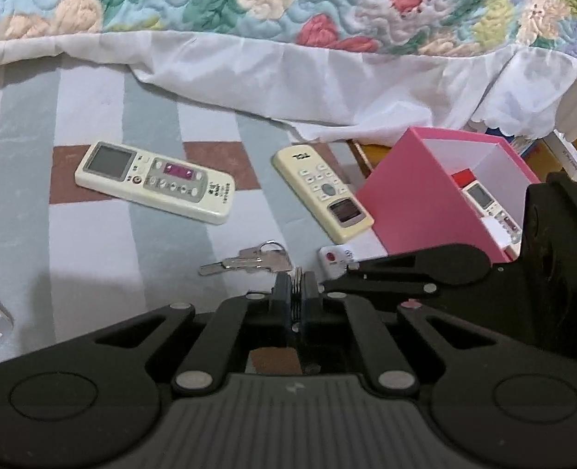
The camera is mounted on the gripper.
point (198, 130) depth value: 35cm.
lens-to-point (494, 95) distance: 53cm.
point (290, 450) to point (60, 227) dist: 26cm.
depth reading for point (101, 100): 29cm.
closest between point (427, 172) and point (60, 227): Point (60, 227).
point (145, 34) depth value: 27cm.
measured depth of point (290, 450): 5cm.
